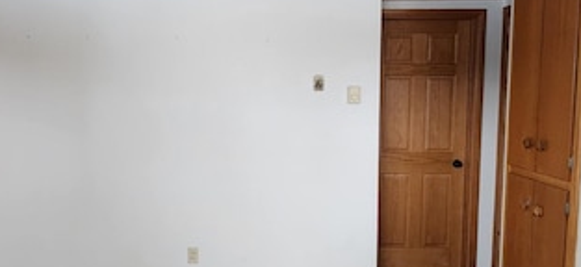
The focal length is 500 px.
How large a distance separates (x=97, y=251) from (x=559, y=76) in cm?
278

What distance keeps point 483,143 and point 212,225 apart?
2.08m

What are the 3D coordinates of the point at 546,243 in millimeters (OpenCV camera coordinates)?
(1197, 525, 2473)

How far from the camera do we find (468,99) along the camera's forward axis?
3779mm

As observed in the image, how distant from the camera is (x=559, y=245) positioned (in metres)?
2.38

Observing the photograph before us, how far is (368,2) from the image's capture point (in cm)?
311

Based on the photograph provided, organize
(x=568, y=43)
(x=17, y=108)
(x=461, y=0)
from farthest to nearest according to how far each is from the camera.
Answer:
1. (x=461, y=0)
2. (x=17, y=108)
3. (x=568, y=43)

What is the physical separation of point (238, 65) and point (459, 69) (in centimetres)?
168

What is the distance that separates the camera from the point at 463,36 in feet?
12.3

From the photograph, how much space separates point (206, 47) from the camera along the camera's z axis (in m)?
3.07

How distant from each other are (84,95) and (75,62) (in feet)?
0.71

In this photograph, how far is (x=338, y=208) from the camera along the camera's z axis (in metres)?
3.22

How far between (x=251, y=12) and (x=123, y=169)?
1.28 metres

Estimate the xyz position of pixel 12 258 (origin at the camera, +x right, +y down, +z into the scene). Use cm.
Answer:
(-184, 82, 311)

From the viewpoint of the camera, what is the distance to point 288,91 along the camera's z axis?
3129mm

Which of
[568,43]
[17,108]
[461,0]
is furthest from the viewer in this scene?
[461,0]

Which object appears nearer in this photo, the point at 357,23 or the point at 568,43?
the point at 568,43

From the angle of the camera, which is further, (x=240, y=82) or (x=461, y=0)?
(x=461, y=0)

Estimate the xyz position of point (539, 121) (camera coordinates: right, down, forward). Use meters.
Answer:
(1.19, -0.06, 2.53)

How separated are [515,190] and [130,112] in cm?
226

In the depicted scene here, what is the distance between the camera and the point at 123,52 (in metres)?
3.03

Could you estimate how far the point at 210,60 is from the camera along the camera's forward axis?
308 cm

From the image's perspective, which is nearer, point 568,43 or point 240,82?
point 568,43
